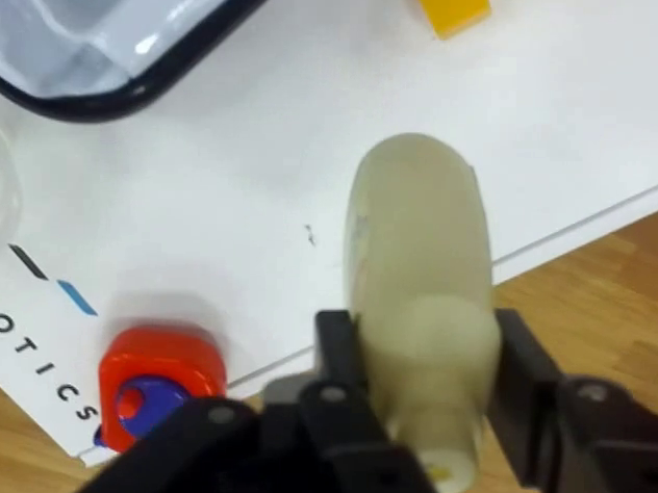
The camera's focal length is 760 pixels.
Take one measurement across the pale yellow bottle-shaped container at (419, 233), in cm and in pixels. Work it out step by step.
Real size: about 2.8 cm
Opposite edges: (356, 323), (494, 308)
Size in the image = sqrt((494 - 356)^2 + (323 - 308)^2) = 139 px
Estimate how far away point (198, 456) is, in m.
0.108
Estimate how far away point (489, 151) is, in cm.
29.0
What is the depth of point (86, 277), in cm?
32.1
